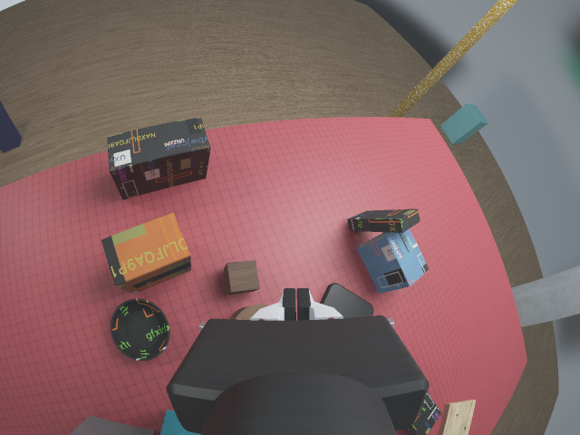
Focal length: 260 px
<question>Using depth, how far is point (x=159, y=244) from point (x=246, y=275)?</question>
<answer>About 0.090 metres.</answer>
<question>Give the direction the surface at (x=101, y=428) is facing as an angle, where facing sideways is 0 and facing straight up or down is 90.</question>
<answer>About 0 degrees.</answer>
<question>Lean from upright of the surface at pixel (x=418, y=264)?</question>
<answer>About 90 degrees.</answer>
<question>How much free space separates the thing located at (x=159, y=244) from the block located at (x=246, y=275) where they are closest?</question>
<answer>About 0.035 metres.</answer>
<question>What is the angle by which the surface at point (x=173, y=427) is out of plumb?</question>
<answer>About 0 degrees.</answer>
